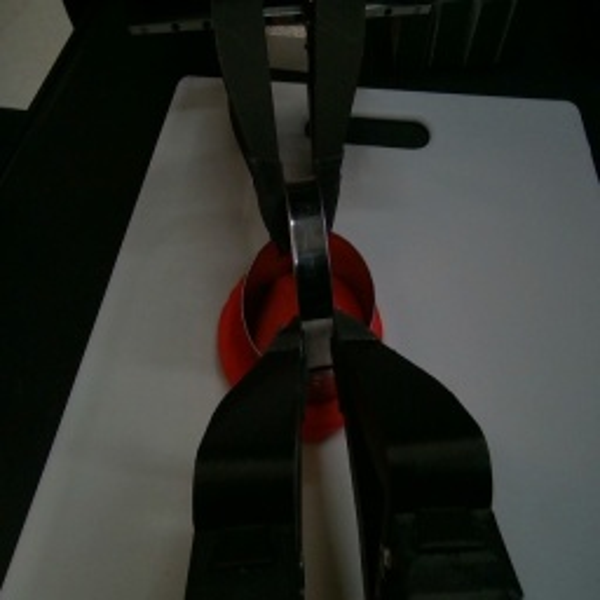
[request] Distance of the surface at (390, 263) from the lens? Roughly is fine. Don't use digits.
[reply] two hundred five millimetres
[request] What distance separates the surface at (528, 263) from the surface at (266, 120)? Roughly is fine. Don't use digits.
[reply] one hundred fifty-four millimetres
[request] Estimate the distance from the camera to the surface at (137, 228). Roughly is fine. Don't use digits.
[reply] two hundred twenty-six millimetres
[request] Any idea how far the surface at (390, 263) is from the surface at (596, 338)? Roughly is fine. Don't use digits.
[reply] one hundred five millimetres
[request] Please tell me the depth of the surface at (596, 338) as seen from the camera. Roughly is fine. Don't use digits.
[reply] one hundred eighty-three millimetres
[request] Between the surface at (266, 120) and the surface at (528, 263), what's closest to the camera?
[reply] the surface at (266, 120)
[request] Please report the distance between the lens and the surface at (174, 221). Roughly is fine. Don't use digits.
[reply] two hundred twenty-six millimetres
